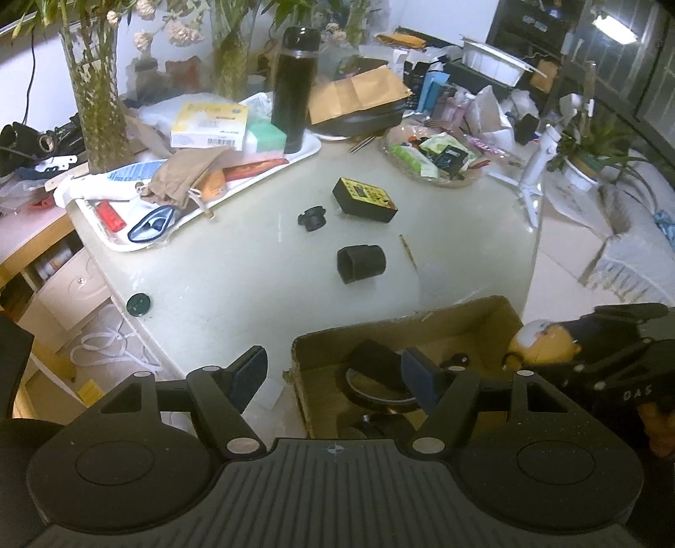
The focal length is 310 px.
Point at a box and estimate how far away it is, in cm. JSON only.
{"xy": [498, 314], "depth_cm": 31.3}
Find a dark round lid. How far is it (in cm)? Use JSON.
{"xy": [138, 304], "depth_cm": 30.2}
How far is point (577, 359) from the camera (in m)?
0.17
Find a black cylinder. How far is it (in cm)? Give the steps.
Pixel: (362, 264)
Edges: (337, 268), (384, 254)
Span in pixels = √((384 - 337)² + (268 - 254)²) = 49 px
True span ≈ 5.9 cm
Distance from the camera = focal length × true span / span in pixels = 310 × 5.9 / 49 = 37.3 cm
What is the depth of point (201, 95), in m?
0.46
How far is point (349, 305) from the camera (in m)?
0.36
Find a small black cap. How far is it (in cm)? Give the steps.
Pixel: (312, 218)
Edges: (301, 225), (326, 211)
Span in pixels = √((326 - 301)² + (225 - 211)²) = 29 px
True span ≈ 3.8 cm
Distance from the camera = focal length × true span / span in pixels = 310 × 3.8 / 29 = 40.6 cm
